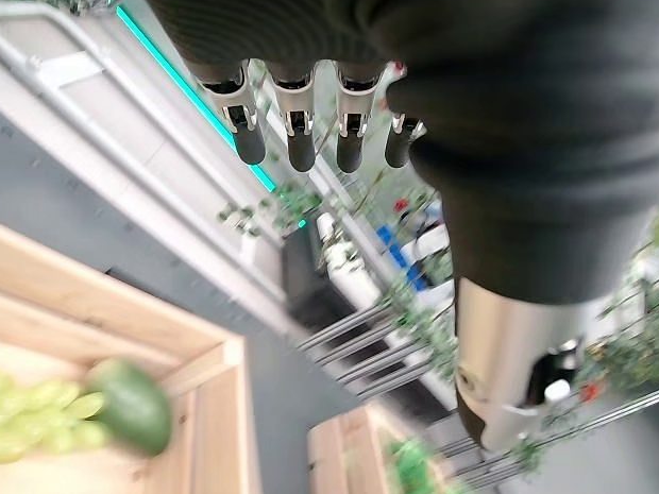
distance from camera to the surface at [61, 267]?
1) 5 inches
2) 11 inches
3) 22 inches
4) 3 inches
2)
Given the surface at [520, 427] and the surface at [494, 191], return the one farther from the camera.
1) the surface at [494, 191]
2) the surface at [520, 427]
2)
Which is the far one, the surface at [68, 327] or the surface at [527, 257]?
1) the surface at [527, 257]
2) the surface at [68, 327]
2)
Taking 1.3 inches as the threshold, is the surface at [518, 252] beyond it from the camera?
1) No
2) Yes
2)
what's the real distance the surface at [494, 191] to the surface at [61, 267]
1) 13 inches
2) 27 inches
1)
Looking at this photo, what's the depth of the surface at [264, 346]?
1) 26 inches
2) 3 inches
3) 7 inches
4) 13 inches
1)
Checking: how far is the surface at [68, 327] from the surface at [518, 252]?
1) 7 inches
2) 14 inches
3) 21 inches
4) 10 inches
2)
